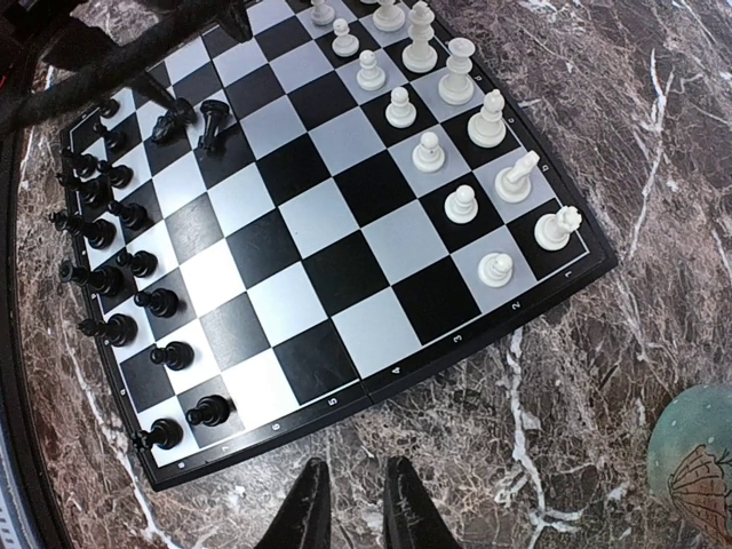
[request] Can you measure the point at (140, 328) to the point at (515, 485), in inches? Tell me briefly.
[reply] The point at (140, 328) and the point at (515, 485) are 8.7 inches apart.
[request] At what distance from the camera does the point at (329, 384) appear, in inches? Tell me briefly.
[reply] The camera is separated from the point at (329, 384) by 7.1 inches.
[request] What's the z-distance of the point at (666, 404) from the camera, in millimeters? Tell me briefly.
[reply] The point at (666, 404) sits 165 millimeters from the camera.
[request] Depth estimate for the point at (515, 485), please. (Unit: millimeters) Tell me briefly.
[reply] Relative to the camera, the point at (515, 485) sits at a depth of 172 millimeters.
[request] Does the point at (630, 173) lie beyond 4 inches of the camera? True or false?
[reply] True
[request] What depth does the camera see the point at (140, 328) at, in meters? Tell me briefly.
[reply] Seen from the camera, the point at (140, 328) lies at a depth of 0.199 meters.
